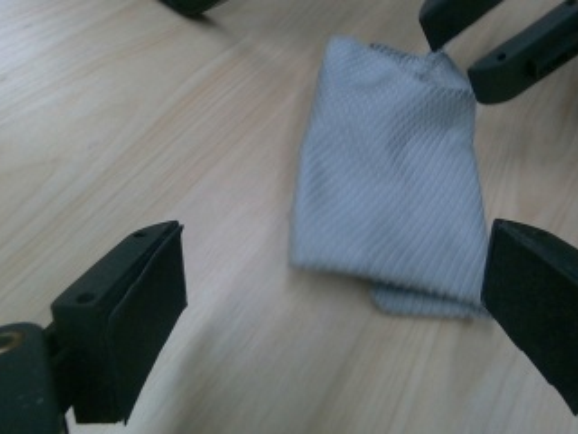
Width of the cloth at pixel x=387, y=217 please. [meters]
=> Approx. 0.068 m
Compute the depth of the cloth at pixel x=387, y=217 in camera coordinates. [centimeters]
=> Approx. 13.5 cm
